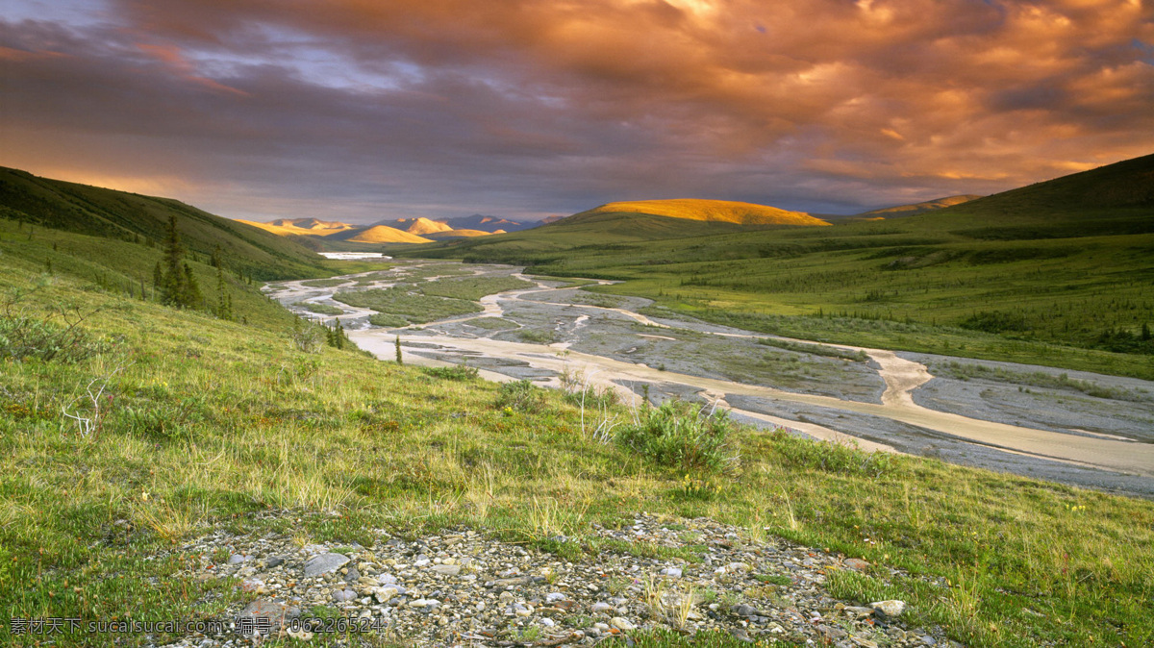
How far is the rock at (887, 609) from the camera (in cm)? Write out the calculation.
Endpoints: (870, 605), (904, 605)
Real size ≈ 33.8 cm
Size in pixels = 904 - 870 = 34 px
Focal length ≈ 510 px
Depth = focal length · real size / size in pixels = 510 · 33.8 / 34 = 507.0 cm
